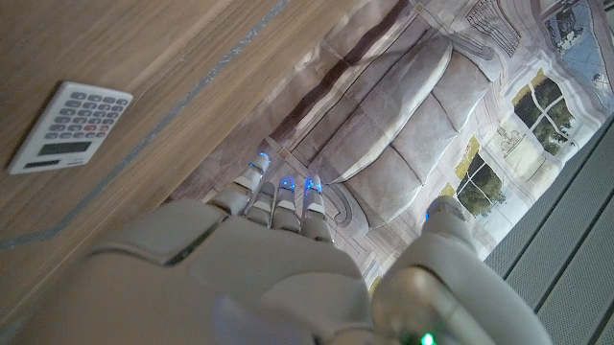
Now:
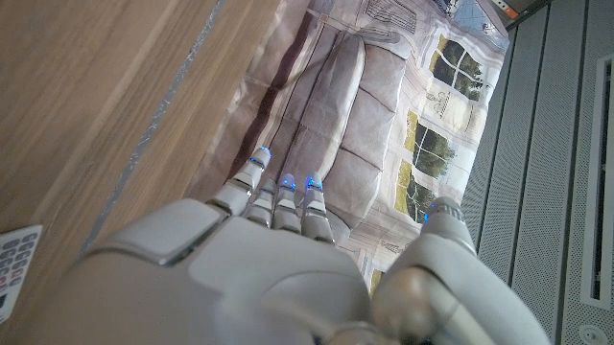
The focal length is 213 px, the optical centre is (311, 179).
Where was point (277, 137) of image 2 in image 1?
[333, 111]
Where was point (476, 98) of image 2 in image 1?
[553, 151]
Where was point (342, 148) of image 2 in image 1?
[391, 146]
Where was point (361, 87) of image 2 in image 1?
[433, 93]
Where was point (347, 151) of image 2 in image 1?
[396, 152]
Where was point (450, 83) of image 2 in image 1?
[529, 125]
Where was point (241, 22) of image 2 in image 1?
out of view
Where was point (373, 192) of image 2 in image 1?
[407, 201]
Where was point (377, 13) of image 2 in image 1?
[478, 22]
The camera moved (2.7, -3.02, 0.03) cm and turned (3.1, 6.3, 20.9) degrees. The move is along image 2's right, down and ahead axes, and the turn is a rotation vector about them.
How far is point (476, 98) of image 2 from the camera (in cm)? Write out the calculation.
In image 1: (553, 151)
Lens distortion: small
With the camera's turn undone = (553, 151) rotated by (-3.1, -6.3, -20.9) degrees = (483, 94)
Disparity in x = 483 - 476 = 7 px, too small to triangulate
Estimated depth ~ 81.7 cm
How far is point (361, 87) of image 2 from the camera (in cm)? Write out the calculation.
In image 1: (433, 93)
Lens distortion: small, but non-square pixels can throw off triangulation
Estimated depth ~ 62.2 cm
